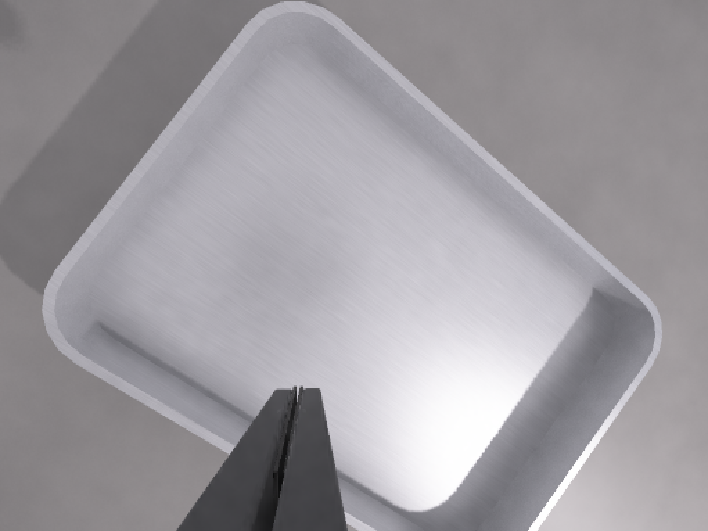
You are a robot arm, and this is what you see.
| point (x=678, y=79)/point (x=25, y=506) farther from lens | point (x=678, y=79) |
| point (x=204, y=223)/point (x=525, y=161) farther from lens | point (x=525, y=161) |
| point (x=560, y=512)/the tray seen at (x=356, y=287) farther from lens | point (x=560, y=512) |
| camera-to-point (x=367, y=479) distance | 20.9 cm |
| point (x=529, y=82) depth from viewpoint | 21.0 cm |
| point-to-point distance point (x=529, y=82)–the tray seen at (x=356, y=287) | 16.2 cm |
